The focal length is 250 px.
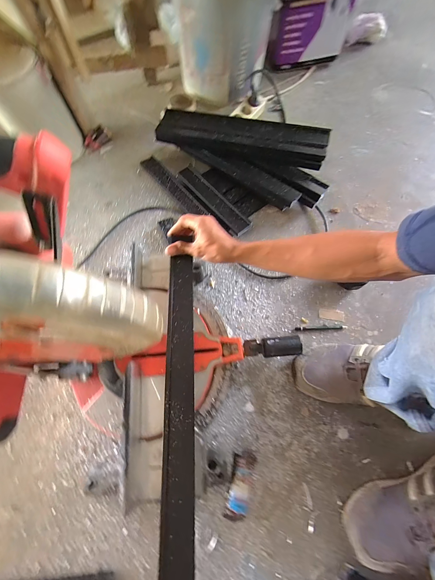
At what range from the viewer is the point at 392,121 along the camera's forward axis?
30.49 inches

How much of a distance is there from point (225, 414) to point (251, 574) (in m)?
0.231

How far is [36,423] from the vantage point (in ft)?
1.587

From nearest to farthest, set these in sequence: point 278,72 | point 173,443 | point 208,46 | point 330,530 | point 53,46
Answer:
point 173,443, point 330,530, point 53,46, point 208,46, point 278,72

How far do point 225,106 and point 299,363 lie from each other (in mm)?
852

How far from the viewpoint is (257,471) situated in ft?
1.531

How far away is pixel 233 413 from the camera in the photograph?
0.504 m

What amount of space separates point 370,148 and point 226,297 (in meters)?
0.611

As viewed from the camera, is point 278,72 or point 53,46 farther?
point 278,72

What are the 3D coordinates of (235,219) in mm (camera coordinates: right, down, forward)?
(38, -178, 626)

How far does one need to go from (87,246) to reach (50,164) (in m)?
0.518

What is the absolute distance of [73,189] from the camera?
69.8 centimetres

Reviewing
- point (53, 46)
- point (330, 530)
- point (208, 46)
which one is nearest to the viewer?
point (330, 530)

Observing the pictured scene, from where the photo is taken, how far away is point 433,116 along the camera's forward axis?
772 millimetres

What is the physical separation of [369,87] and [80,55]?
2.731 feet

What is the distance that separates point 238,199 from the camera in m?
0.675

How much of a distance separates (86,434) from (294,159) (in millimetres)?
779

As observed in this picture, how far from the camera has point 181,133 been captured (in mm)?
671

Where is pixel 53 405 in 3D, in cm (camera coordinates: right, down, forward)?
(-34.0, 23.5, 49.5)

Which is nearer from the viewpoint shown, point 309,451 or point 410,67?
point 309,451

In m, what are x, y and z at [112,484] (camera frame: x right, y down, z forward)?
(-0.187, 0.337, 0.434)

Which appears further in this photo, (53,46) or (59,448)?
(53,46)

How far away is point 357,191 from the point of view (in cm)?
69.3
